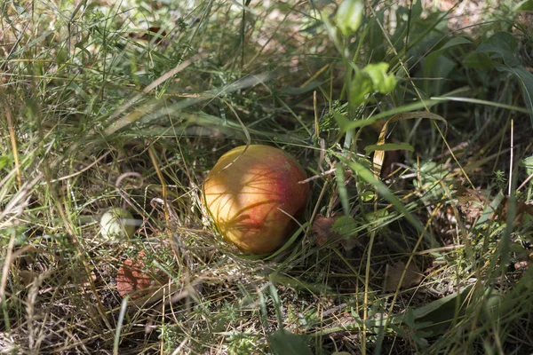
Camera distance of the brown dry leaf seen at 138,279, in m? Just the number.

0.536

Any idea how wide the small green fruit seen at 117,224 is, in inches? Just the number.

0.9

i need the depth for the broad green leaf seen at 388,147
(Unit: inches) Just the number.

19.5

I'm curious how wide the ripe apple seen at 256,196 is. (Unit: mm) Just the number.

71

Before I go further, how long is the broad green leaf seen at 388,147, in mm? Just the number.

32

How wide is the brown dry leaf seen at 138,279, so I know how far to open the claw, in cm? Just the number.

3.3

